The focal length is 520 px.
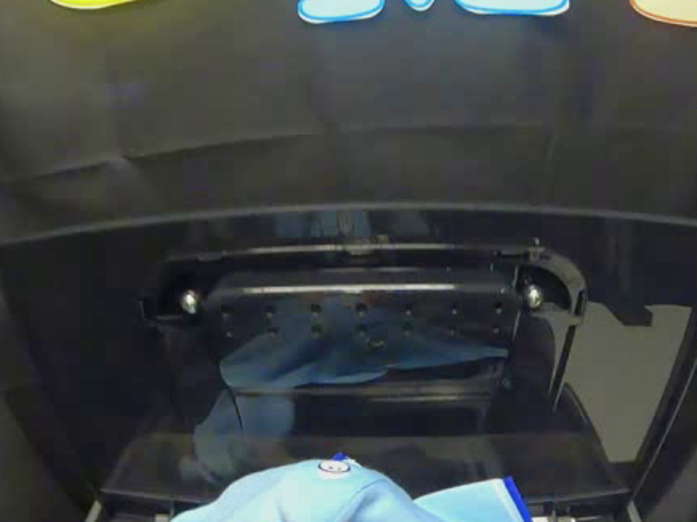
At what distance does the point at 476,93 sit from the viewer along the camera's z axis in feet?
2.217

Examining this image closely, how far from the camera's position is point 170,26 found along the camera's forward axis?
64.1cm

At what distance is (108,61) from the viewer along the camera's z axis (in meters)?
0.648

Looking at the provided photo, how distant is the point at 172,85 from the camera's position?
2.204ft

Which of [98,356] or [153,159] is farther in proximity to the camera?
[153,159]

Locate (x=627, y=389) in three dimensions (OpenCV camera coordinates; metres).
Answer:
(0.131, 0.065, 0.208)

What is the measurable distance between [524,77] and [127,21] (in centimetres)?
57.7

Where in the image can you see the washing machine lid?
(359,333)

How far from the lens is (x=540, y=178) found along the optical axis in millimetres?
718

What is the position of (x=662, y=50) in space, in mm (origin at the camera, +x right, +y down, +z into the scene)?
(483, -386, 618)

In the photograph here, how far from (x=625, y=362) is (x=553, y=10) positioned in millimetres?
646

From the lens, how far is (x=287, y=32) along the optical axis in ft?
2.139

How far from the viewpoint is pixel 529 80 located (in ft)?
2.173

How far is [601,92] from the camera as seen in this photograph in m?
0.659

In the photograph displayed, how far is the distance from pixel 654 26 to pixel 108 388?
2.807 feet

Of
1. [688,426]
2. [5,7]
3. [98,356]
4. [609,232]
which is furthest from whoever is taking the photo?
[688,426]

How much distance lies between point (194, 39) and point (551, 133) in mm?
532

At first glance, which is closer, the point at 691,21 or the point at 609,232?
the point at 609,232
